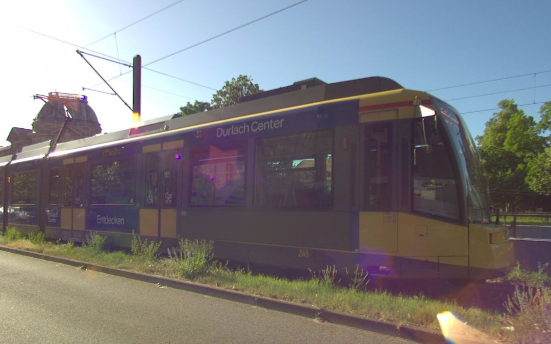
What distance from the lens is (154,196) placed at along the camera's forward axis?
899 cm

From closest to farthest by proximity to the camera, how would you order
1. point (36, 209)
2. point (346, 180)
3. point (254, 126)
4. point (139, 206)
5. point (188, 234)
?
point (346, 180) < point (254, 126) < point (188, 234) < point (139, 206) < point (36, 209)

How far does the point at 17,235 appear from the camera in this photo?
42.7 feet

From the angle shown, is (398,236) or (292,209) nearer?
(398,236)

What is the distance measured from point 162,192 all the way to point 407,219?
529 centimetres

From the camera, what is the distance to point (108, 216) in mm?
9968

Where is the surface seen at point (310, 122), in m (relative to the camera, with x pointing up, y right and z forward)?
(0.79, 0.56, 6.62)

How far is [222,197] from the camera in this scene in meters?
7.67

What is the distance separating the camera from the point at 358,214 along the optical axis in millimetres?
6074

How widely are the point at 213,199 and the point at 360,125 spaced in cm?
353

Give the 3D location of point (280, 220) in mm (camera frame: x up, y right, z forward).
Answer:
(-797, 76, 6707)

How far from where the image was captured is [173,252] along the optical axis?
8367mm

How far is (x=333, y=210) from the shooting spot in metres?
6.24

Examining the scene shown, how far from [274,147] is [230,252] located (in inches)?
130

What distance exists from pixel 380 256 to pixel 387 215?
1.94 feet

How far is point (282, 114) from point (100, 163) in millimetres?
6130

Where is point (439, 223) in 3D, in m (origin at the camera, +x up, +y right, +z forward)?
(-0.72, 2.33, 5.83)

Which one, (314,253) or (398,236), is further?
(314,253)

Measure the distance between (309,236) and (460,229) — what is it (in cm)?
223

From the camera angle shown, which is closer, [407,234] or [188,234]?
[407,234]

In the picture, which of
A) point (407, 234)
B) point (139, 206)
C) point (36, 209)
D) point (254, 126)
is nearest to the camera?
point (407, 234)

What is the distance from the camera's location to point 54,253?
9.84 meters

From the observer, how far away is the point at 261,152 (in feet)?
32.7
